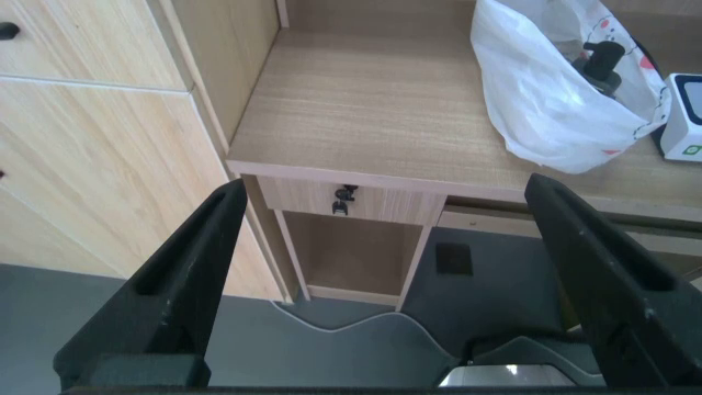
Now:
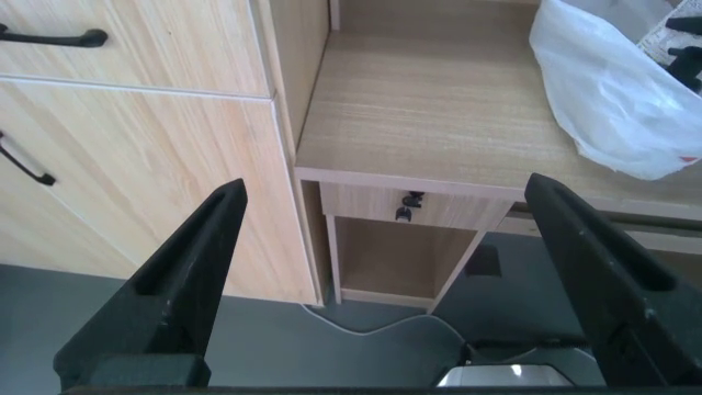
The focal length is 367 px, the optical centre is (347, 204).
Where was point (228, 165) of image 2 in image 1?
[164, 158]
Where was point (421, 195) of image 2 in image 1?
[355, 189]
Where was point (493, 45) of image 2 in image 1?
[439, 43]
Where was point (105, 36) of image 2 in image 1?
[17, 29]
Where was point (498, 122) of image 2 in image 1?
[433, 117]
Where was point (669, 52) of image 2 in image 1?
[585, 47]
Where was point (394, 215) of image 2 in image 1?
[331, 209]
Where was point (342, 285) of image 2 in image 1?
[308, 282]
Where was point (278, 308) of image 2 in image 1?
[248, 305]
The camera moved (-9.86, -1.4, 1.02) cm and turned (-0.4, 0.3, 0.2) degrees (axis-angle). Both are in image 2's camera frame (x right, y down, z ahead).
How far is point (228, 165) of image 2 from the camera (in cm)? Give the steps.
Same point in image 1: (164, 158)
Lens distortion: small
Corrected for the turn = (164, 158) rotated by (0.4, -0.3, -0.2) degrees = (161, 156)
Disparity in x = 161 - 228 = -67 px
Pixels from centre = 161 - 347 = -186 px
Depth = (focal length · move right - pixels from centre · move ahead) / disparity = (367 · (-9.86) - (-186) · 1.02) / (-67) = (-3618.62 - (-189.72)) / (-67) = -3428.9 / (-67) = 51.2 cm
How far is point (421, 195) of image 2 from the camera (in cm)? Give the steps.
Same point in image 1: (355, 189)
Lens distortion: small
Corrected for the turn = (355, 189) rotated by (0.4, -0.3, -0.2) degrees = (353, 186)
Disparity in x = 353 - 421 = -68 px
Pixels from centre = 353 - 347 = 6 px
Depth = (focal length · move right - pixels from centre · move ahead) / disparity = (367 · (-9.86) - 6 · 1.02) / (-68) = (-3618.62 - 6.12) / (-68) = -3624.74 / (-68) = 53.3 cm
